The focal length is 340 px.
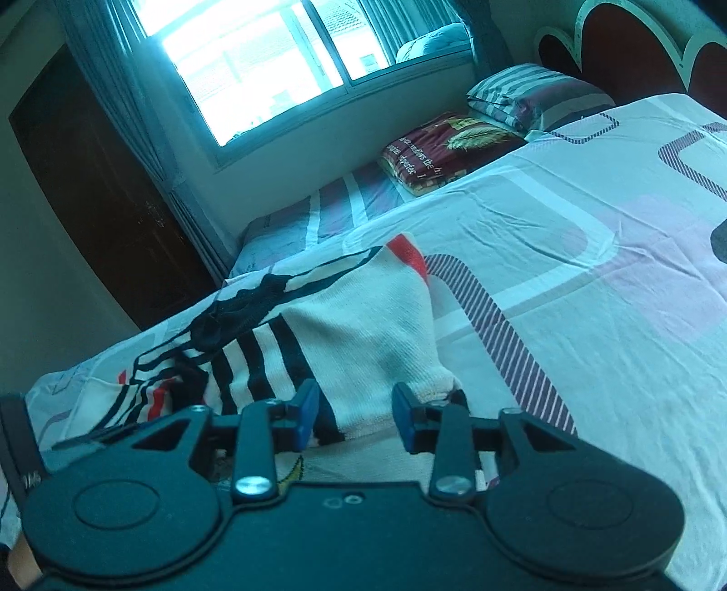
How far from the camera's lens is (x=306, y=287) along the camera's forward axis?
38.0 cm

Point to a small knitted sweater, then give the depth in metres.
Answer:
[363,327], 0.277 metres

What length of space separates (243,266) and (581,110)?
1.518m

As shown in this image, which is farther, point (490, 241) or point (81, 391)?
point (81, 391)

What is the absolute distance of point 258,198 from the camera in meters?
1.785

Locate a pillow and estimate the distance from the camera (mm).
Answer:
[536, 94], 985 mm

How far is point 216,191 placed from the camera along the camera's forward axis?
67.77 inches

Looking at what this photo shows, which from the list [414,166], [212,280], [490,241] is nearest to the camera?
[490,241]

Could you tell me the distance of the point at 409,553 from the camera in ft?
0.137

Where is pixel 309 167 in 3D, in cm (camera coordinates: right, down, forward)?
(-26.7, -78.3, 173.3)

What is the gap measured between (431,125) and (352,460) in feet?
5.004

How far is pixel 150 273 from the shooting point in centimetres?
194.2

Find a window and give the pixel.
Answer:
(263, 60)

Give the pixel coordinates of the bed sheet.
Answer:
(591, 281)

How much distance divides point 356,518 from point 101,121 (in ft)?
7.508

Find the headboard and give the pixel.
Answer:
(636, 41)

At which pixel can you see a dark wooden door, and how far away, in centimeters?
(105,199), 161.2 centimeters

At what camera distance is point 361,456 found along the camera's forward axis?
197 mm

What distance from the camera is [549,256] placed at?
0.835 feet

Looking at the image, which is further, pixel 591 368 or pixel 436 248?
pixel 436 248

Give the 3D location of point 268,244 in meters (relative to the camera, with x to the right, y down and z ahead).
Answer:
(-0.392, -0.288, 1.425)

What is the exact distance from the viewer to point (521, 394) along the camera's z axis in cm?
18.4

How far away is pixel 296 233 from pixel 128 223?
125.3 centimetres
